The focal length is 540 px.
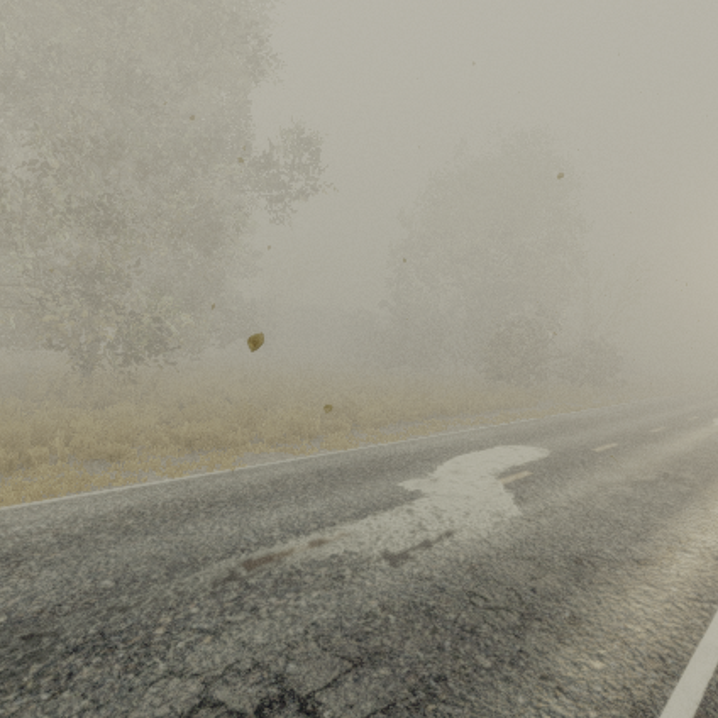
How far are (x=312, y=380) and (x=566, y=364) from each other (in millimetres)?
17706

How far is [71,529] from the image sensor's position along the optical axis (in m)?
6.40

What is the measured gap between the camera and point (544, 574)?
19.4 feet

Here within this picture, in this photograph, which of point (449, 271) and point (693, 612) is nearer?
point (693, 612)

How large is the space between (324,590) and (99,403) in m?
14.9

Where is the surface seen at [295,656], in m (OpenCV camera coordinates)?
(-0.47, 2.21, 4.16)

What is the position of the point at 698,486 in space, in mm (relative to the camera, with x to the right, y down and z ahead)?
(6426, 2406, 10245)

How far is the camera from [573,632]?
15.8ft

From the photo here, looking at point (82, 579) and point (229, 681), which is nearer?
point (229, 681)

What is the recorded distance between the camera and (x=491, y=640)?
4588 millimetres

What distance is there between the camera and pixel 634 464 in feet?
38.2

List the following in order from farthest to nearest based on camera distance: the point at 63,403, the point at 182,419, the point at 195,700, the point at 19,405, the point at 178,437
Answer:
the point at 63,403
the point at 19,405
the point at 182,419
the point at 178,437
the point at 195,700

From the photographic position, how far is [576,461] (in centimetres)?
1155

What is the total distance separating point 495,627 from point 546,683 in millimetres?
722

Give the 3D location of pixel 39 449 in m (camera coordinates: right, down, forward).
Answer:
(-5.59, 1.57, 9.70)

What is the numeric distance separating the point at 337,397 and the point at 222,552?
15.0 metres

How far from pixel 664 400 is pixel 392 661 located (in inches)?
1150

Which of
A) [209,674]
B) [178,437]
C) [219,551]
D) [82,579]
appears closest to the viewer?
[209,674]

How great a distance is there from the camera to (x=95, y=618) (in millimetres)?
4474

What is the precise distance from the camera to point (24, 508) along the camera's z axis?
715 cm

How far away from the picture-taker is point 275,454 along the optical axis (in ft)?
38.5

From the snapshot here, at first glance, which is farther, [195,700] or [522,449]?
[522,449]
